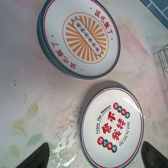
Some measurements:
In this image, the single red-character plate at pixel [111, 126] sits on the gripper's right.
